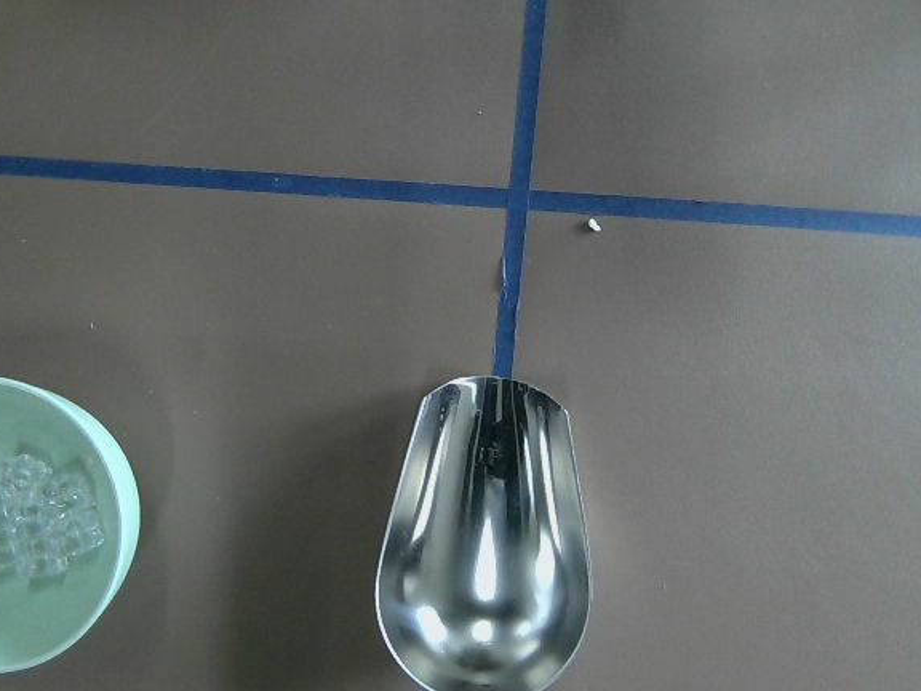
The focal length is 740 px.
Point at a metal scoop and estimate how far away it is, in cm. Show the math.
Location: (485, 560)
Endpoints: (378, 572), (589, 572)
Apparent size = 589 − 378 = 211 px
True size ≈ 9.7 cm
Depth = focal length × true size / apparent size = 740 × 9.7 / 211 = 34.0 cm
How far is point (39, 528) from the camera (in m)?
0.38
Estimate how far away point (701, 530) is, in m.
0.36
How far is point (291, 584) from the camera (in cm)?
38.1
